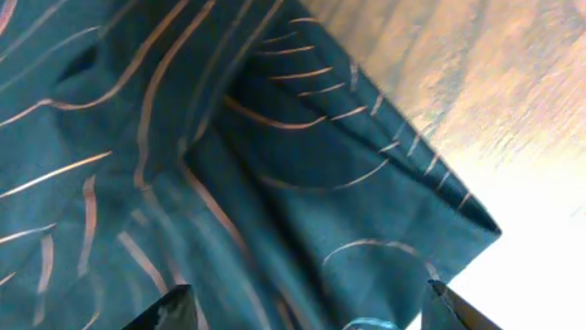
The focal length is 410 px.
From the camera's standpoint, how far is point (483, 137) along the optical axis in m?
0.129

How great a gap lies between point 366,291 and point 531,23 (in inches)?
3.99

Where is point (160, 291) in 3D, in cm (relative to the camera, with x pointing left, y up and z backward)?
(4.9, -4.7, -15.3)

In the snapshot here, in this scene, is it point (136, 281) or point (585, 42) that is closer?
point (585, 42)

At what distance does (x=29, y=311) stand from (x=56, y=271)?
0.021m

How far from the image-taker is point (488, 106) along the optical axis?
0.128 metres

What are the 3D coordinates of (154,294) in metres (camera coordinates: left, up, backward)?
(0.052, -0.048, -0.154)

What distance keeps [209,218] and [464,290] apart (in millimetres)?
92

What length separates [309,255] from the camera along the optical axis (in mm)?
142

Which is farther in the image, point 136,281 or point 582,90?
point 136,281

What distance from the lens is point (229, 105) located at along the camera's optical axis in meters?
0.139

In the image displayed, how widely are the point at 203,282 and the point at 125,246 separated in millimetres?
32

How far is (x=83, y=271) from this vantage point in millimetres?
157

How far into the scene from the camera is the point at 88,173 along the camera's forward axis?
0.149 m

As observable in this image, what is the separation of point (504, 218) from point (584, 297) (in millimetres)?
39

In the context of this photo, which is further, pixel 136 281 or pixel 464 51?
pixel 136 281

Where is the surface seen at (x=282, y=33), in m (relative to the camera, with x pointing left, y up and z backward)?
(0.003, 0.042, -0.131)

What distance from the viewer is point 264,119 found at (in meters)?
0.138

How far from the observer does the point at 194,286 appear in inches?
5.92

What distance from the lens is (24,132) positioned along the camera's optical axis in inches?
5.92

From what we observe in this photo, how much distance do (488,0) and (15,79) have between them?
16.2cm
